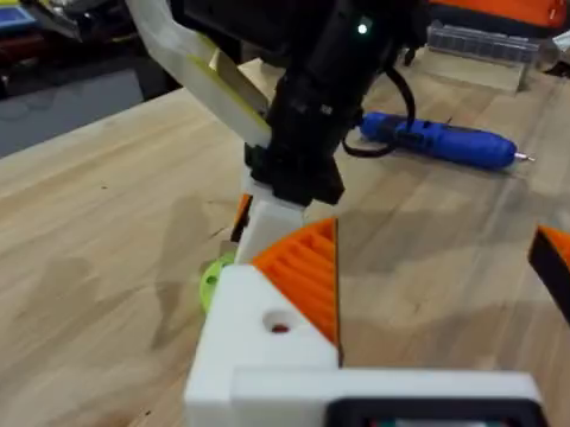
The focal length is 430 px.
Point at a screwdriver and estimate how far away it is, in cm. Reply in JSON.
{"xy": [472, 147], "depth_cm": 54.9}
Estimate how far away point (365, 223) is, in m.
0.468
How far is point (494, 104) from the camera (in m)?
0.746
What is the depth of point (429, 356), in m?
0.339
